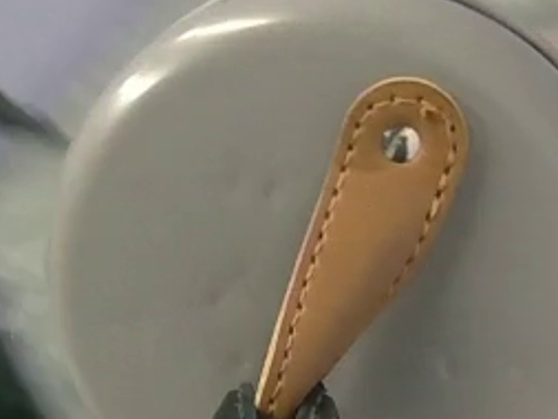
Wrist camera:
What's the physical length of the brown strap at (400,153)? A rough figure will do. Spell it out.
five centimetres
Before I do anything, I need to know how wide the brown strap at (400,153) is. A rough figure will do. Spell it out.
two centimetres
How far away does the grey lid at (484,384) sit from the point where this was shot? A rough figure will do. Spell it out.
fifteen centimetres
